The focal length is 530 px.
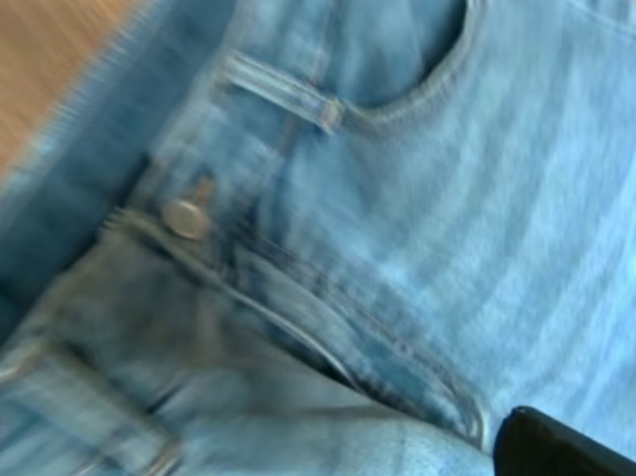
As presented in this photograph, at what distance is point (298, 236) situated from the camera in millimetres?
228

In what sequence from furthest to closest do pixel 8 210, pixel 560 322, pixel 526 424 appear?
pixel 560 322 > pixel 8 210 > pixel 526 424

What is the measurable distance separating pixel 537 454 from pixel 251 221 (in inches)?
6.06

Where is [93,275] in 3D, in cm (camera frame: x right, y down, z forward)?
(-9.3, 1.6, 21.0)

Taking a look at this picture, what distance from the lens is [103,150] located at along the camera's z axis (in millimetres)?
207

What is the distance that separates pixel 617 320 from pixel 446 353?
0.085 meters

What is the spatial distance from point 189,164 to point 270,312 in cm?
7.2

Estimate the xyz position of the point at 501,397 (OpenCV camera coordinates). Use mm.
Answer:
(84, 74, 256)

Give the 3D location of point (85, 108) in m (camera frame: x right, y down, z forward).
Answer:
(-0.094, -0.053, 0.204)

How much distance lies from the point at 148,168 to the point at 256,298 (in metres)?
0.071

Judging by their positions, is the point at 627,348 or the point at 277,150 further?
the point at 627,348

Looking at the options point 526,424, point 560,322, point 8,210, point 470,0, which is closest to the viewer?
point 526,424

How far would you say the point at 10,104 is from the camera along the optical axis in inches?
7.78

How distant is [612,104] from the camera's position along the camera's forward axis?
25.5cm

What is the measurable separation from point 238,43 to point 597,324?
0.683 feet

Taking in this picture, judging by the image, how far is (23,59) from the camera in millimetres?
197

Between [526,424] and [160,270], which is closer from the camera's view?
[526,424]

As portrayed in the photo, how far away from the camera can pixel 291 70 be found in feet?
0.725

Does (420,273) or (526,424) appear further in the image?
(420,273)

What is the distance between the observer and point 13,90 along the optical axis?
0.648 feet

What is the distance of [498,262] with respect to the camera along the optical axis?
25.0 cm

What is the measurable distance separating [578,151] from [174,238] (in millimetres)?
184

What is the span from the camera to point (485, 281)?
0.818ft
